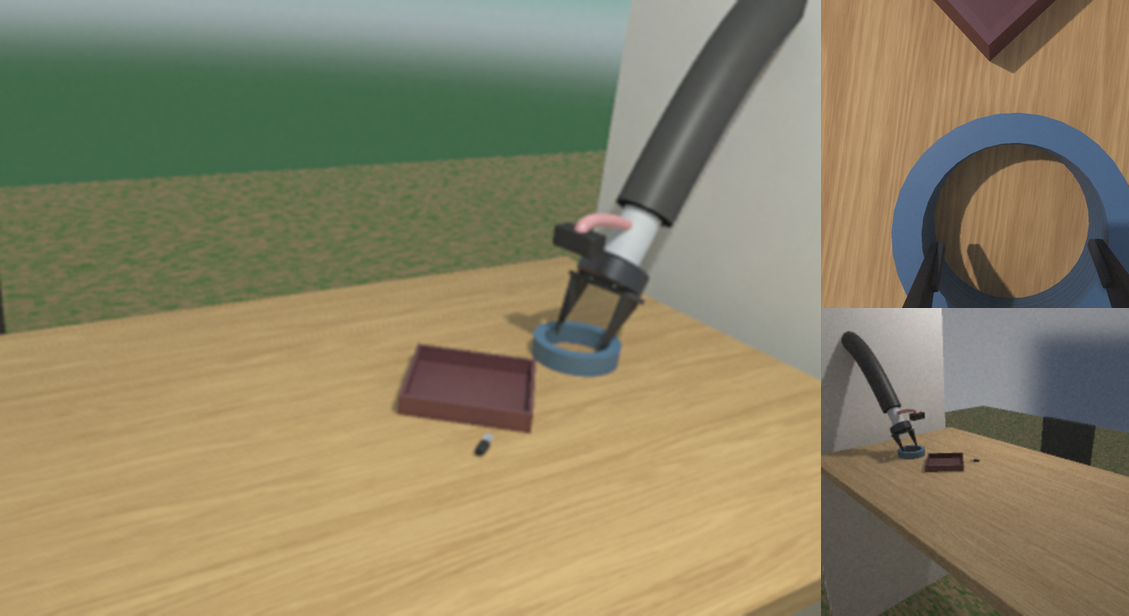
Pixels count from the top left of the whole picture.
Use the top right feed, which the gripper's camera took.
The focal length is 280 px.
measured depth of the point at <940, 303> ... 114 mm
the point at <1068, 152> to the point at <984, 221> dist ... 54 mm
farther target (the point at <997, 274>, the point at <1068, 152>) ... the point at <997, 274>
